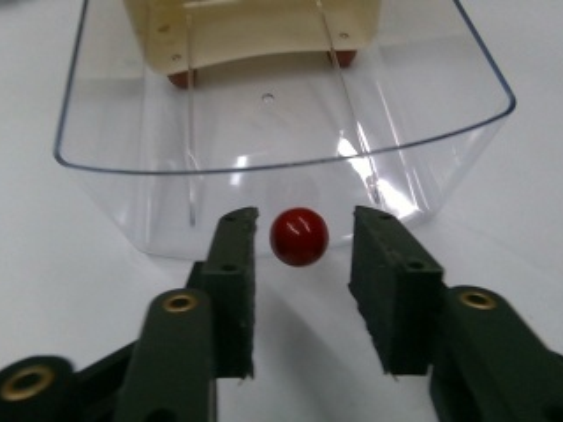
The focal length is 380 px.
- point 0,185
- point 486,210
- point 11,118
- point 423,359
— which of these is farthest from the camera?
point 11,118

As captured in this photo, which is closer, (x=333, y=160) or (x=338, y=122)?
(x=333, y=160)

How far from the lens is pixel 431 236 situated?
147mm

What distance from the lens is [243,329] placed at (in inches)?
2.77

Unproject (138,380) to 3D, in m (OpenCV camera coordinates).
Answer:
(-0.019, 0.022, 0.049)

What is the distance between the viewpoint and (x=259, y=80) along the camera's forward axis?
0.221 metres

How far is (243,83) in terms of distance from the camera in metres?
0.220

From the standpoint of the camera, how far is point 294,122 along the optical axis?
0.196 m

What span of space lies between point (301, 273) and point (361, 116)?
9.7 cm

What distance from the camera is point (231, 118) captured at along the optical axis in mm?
199

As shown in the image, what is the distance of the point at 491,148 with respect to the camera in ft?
0.580

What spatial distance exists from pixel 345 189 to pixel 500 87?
5.6 centimetres

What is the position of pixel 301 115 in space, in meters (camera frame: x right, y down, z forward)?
(0.010, -0.050, 0.199)

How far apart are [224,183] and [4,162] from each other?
0.154 meters

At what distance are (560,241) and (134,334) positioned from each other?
0.156 metres

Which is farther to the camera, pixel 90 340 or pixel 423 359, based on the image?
pixel 90 340

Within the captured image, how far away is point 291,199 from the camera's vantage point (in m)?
0.092

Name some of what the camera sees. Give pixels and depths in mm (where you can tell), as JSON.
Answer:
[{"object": "red knob", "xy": [298, 236], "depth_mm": 88}, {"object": "clear drawer", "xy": [164, 132]}]
